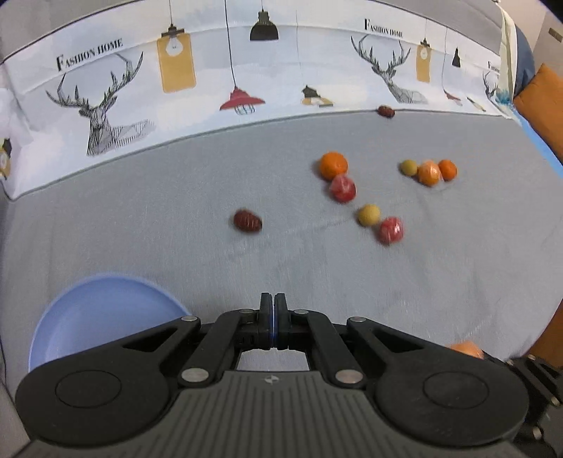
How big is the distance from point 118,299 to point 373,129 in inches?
17.57

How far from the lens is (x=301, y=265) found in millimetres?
262

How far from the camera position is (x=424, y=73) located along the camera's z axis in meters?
0.52

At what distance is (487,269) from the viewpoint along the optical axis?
0.27 metres

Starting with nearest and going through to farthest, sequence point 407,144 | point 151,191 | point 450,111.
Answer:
point 151,191, point 407,144, point 450,111

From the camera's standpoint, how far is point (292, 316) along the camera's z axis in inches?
4.32

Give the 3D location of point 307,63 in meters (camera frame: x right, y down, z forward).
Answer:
(0.067, -0.341, 0.439)

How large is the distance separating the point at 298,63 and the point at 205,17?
7.97 inches

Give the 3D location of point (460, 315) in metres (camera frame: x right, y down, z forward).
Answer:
(0.216, 0.092, 0.236)

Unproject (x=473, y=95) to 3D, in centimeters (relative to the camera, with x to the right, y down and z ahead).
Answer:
(68.4, -47.9, 60.4)

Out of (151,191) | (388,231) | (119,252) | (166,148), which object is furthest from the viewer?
(166,148)

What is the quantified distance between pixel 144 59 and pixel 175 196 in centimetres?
27.9

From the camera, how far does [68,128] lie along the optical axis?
1.084 feet

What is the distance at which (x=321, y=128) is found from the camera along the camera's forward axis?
388 millimetres

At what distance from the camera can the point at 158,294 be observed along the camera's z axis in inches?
8.25

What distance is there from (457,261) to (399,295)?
11.0 cm

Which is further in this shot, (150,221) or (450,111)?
(450,111)

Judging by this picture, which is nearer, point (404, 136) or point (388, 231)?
point (388, 231)

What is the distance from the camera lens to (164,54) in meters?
0.34

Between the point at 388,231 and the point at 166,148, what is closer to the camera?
the point at 388,231

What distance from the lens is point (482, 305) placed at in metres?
0.24

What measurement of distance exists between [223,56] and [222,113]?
12.2 centimetres

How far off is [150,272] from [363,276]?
0.22 m
